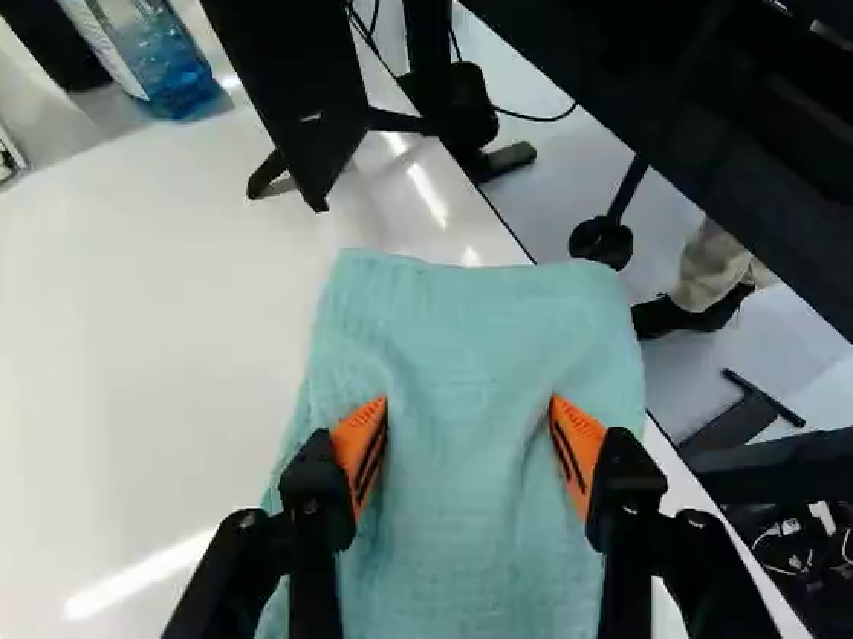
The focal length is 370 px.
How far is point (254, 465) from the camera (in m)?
0.192
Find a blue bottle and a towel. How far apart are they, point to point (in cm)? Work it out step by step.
Blue bottle: at (116, 3), depth ≈ 23.5 cm
Towel: at (473, 572), depth ≈ 15.4 cm
Gap across the image ≈ 40.9 cm
Depth gap = 23.5 - 15.4 = 8.1 cm
Distance = √(gap across the image² + depth gap²) = √(40.9² + 8.1²) = 41.7 cm
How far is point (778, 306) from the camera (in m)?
1.111
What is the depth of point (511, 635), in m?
0.147
